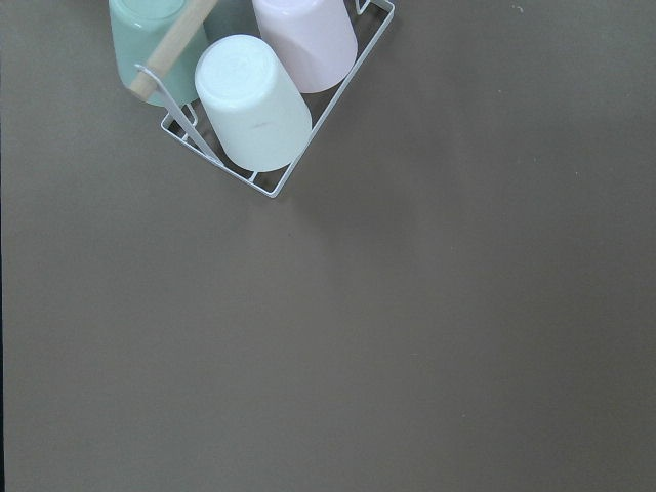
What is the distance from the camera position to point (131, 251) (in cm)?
46.3

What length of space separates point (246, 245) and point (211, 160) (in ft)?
0.29

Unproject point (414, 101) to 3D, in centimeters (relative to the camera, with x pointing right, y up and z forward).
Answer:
(8.6, 14.6, 47.4)

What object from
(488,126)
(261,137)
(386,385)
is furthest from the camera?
(488,126)

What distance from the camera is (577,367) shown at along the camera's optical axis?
434mm

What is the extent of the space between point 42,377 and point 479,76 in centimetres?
51.4

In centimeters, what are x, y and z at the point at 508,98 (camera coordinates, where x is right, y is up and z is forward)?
(17.8, 14.8, 47.1)

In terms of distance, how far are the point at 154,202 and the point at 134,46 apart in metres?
0.17

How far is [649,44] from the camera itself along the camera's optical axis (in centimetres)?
47.4

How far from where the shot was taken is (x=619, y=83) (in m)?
0.47

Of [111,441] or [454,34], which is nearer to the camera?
[111,441]

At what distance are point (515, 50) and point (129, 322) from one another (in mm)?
463

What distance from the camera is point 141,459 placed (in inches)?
17.15

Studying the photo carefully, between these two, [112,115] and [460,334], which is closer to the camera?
[460,334]

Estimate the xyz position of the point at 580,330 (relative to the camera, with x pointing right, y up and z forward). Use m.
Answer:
(0.232, -0.075, 0.439)

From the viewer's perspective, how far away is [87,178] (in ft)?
1.56

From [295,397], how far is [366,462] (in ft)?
0.28

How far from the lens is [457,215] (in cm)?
45.7

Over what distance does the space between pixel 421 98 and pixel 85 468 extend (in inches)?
18.66

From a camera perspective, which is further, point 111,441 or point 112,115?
point 112,115

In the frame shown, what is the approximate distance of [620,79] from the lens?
0.47m

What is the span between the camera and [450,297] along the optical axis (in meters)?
0.45

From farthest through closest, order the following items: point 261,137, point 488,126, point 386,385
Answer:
point 488,126
point 386,385
point 261,137
